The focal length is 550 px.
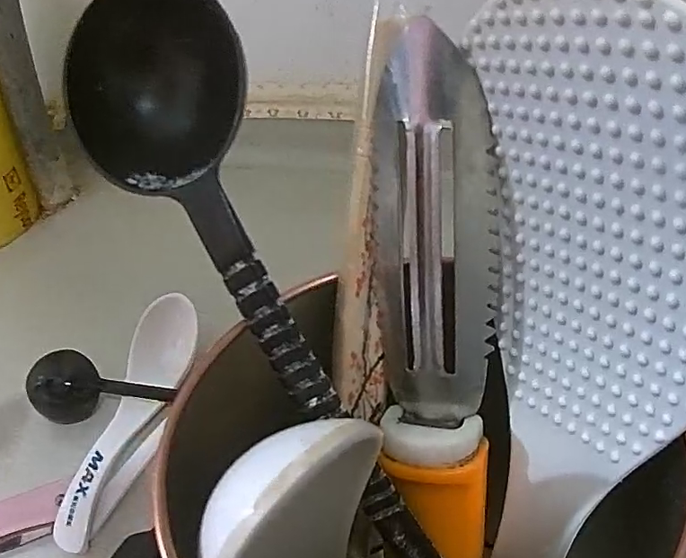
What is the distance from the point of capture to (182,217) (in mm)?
396

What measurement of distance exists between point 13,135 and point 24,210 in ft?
0.220

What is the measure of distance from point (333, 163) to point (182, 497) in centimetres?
34.9

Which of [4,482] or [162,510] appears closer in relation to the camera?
[162,510]

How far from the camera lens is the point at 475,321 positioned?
3.55 inches

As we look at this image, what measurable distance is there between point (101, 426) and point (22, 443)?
5.1 centimetres

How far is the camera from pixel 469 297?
8.8cm

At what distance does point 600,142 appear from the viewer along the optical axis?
0.226 feet

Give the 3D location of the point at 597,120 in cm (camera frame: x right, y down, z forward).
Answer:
(3.4, -2.2, 6.8)

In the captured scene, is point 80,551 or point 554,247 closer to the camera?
point 554,247

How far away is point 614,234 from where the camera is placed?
7.1 cm

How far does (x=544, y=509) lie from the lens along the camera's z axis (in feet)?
0.297

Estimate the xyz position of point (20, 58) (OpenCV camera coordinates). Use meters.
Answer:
(-0.283, -0.190, 0.399)

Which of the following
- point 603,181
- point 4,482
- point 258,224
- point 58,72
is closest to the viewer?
point 603,181

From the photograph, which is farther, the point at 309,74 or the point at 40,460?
the point at 309,74

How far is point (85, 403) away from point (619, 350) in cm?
25.3

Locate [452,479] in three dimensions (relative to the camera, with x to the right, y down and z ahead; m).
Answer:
(0.019, 0.036, 0.094)

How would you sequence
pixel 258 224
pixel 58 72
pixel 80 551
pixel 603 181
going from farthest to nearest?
pixel 58 72, pixel 258 224, pixel 80 551, pixel 603 181

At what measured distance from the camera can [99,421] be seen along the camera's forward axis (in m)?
0.256

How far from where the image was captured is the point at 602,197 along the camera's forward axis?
7.1cm

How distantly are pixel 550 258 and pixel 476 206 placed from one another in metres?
0.014

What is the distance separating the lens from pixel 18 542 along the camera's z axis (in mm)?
203

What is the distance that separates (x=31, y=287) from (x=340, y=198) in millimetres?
231
